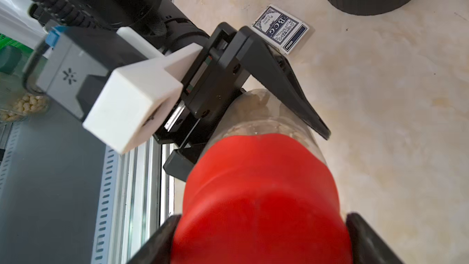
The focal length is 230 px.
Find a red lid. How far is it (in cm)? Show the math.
Location: (261, 256)
Edge pixels: (178, 224), (344, 224)
Size in the image = 344 - 178 = 166 px
Real size: about 5.7 cm
Depth = focal length * real size / size in the image = 230 * 5.7 / 166 = 7.9 cm
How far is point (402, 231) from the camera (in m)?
0.29
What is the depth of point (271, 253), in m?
0.08
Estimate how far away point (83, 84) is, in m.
0.08
